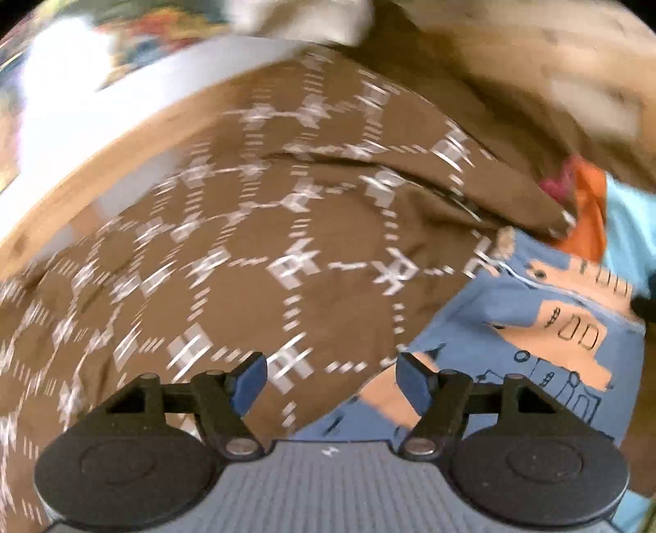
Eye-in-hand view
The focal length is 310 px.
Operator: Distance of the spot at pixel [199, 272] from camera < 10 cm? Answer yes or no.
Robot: no
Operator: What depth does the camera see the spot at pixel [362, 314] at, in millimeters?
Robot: Maybe 194 mm.
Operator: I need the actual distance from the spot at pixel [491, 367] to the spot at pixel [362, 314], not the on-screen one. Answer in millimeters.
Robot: I'd say 88 mm.
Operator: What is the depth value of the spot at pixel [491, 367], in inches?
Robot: Around 5.9 in.
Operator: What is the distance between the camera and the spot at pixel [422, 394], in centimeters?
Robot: Its depth is about 9.8 cm.
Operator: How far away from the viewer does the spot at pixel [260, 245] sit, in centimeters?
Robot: 21.6 cm or so.
